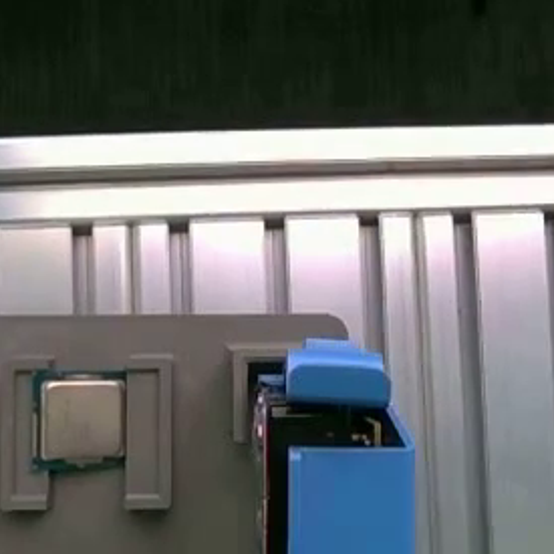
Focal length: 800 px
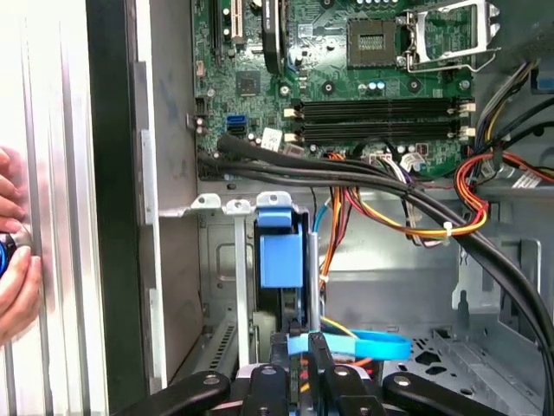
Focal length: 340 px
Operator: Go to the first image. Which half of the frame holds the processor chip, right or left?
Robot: Left
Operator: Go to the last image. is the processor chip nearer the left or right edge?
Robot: Right
